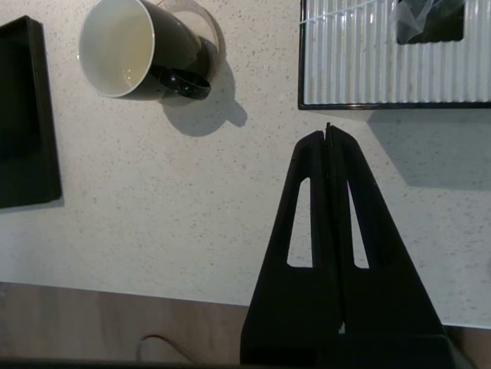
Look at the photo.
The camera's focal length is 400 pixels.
Let's figure out how wide the cup at (138, 54) is. Tell me briefly.
Looks like 0.111 m.
Please tell me the depth of the cup at (138, 54) as seen from the camera. Tell me briefly.
0.371 m from the camera.
